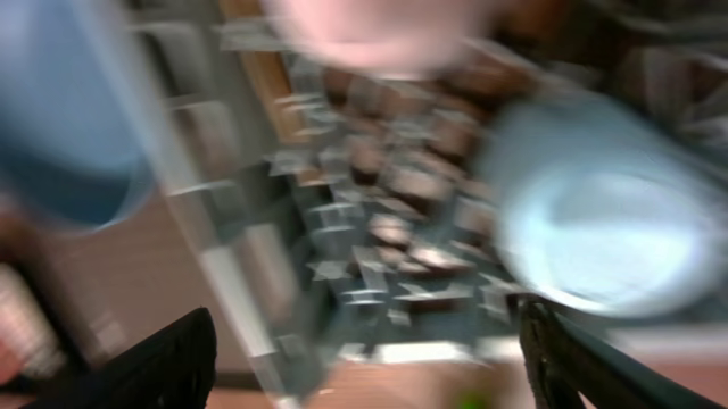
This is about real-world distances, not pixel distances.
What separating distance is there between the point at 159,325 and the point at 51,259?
138 millimetres

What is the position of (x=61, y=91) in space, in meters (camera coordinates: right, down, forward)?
(-0.241, -0.090, 0.295)

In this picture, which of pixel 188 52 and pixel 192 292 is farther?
pixel 192 292

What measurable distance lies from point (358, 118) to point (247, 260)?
106 mm

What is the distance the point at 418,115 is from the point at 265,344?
15.3 cm

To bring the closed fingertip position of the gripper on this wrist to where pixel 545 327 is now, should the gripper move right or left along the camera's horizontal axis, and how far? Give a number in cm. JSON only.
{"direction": "right", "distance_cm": 4.0}

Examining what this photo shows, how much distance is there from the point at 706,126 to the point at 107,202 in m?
0.384

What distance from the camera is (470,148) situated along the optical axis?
21.0 cm

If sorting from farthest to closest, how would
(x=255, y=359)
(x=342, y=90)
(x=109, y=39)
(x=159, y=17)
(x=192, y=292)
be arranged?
(x=192, y=292) > (x=342, y=90) > (x=255, y=359) > (x=159, y=17) > (x=109, y=39)

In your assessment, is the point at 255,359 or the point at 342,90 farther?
the point at 342,90

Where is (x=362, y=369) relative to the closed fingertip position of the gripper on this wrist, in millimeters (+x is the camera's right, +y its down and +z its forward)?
(2, 110, 223)

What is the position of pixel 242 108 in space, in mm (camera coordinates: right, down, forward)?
(-67, -54, 211)

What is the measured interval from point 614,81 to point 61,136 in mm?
404

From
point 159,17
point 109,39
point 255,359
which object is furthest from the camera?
point 255,359

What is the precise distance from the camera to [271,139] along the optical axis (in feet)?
0.751

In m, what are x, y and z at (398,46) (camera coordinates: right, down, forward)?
(0.012, -0.048, 0.113)

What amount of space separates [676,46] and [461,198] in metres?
0.119

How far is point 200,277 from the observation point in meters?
0.329

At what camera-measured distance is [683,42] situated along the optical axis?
6.37 inches

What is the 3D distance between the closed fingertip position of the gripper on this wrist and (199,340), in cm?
3.9

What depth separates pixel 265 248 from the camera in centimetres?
21.2

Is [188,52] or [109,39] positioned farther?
[188,52]

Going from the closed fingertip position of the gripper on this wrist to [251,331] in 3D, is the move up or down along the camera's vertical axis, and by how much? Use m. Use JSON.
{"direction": "down", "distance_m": 0.032}

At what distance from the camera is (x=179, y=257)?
32.7cm

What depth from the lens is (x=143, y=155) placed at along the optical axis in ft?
0.946

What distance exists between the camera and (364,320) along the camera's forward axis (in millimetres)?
274

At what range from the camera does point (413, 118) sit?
0.216 metres
